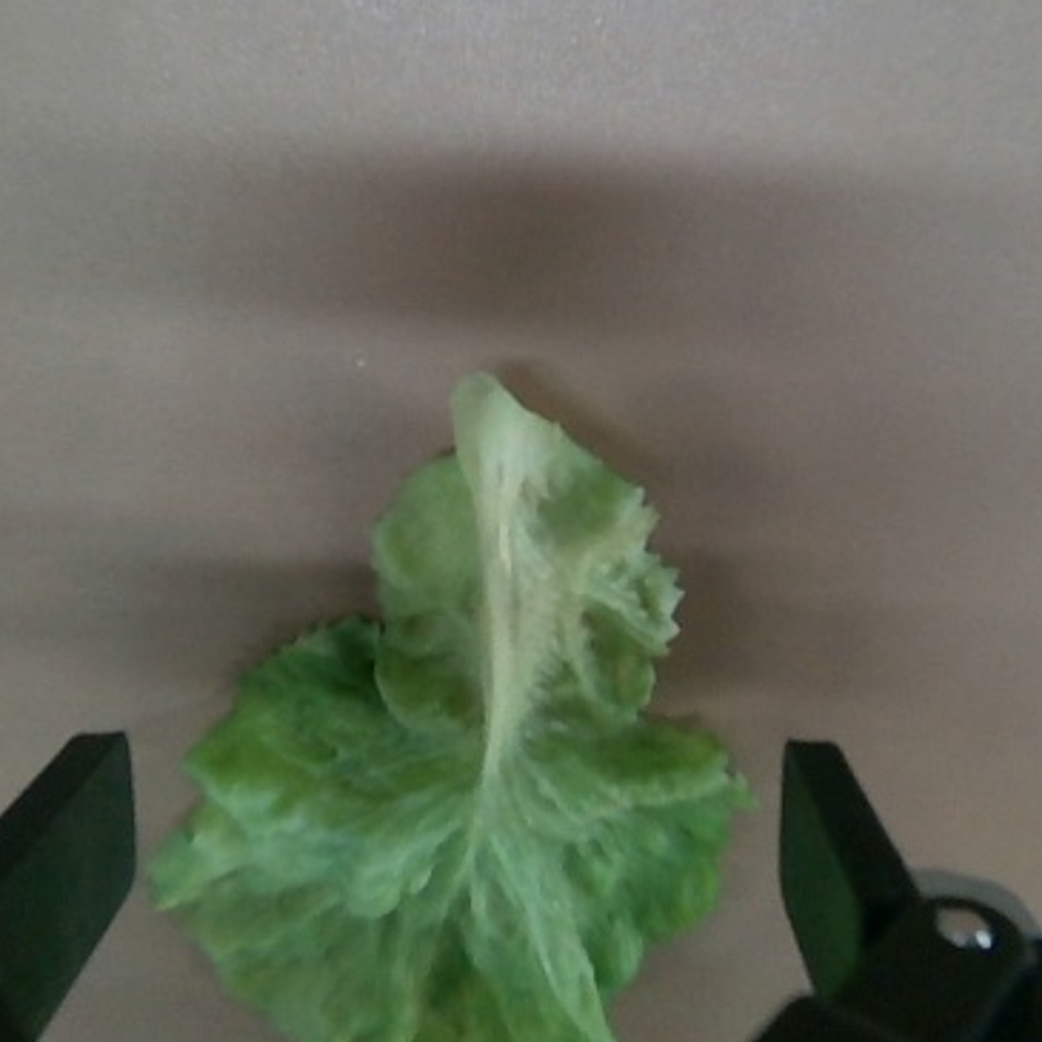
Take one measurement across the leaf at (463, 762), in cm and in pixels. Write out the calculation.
Physical size ≈ 11.0 cm
Endpoints: (298, 640), (686, 927)
Apparent size = sqrt((686 - 298)^2 + (927 - 640)^2) = 483 px
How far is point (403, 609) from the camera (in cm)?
22.8
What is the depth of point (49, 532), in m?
0.232
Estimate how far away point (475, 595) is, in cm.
21.7
